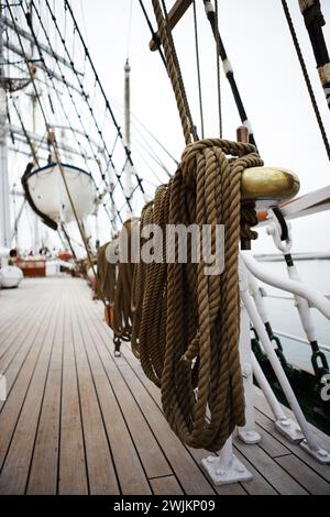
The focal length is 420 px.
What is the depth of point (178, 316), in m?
1.02
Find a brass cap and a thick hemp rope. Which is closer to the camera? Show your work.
Brass cap: pixel (268, 185), depth ≈ 90.4 cm
Thick hemp rope: pixel (193, 298), depth ≈ 104.2 cm
Depths: 90.4 < 104.2
Answer: brass cap
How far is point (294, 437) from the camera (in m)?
1.42
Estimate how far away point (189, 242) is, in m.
1.03
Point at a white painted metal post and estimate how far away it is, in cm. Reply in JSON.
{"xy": [246, 371], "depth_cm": 134.2}
